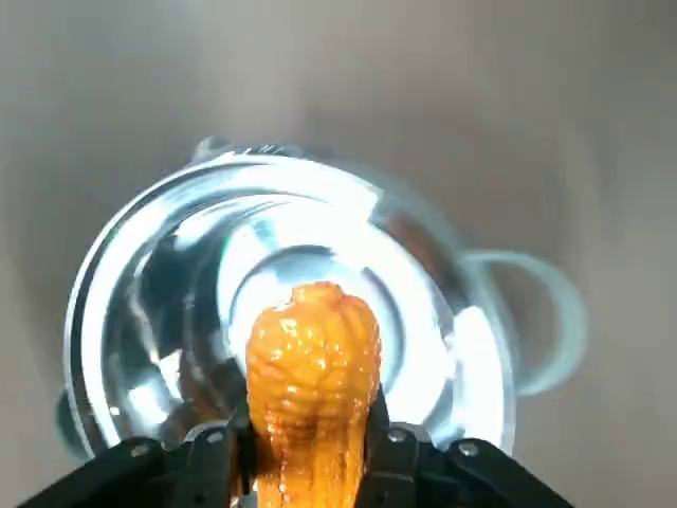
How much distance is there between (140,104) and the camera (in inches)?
13.74

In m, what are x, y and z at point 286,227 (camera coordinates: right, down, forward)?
(-0.029, -0.016, 0.221)

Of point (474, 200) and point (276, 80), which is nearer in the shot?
point (474, 200)

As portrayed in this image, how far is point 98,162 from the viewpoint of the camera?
36.7cm

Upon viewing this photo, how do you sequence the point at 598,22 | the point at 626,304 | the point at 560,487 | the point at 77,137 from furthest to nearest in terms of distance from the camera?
the point at 77,137, the point at 560,487, the point at 626,304, the point at 598,22

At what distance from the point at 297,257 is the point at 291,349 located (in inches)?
4.96

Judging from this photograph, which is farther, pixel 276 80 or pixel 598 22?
pixel 276 80

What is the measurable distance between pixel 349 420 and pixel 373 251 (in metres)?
0.111

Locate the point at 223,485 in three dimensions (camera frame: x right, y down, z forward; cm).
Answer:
(-2.3, 4.6, 8.1)

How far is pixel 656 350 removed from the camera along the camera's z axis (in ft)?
0.939

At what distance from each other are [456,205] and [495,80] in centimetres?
9.0

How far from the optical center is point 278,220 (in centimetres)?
21.8

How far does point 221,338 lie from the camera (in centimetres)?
25.6

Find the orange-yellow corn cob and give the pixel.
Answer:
(312,366)

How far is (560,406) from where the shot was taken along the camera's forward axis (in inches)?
12.07

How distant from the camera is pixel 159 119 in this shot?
1.139 ft

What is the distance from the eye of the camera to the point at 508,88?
0.284 metres

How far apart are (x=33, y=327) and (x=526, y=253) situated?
46.8 centimetres
